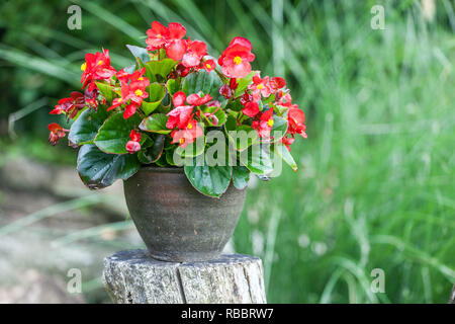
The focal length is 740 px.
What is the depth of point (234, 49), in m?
0.902
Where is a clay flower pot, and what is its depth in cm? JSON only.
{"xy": [180, 215], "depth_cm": 94.1}
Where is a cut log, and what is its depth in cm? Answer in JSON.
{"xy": [184, 280], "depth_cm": 94.2}
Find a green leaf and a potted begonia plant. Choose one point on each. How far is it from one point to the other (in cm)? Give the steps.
Green leaf: pixel (104, 166), depth ≈ 94.0 cm
Potted begonia plant: pixel (180, 137), depth ≈ 87.3 cm
Gap in the image plane ≈ 10.7 cm
Depth gap = 94.0 − 87.3 = 6.7 cm
Distance = √(gap in the image plane² + depth gap²) = √(10.7² + 6.7²) = 12.6 cm
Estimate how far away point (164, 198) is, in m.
0.939
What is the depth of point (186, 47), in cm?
93.5
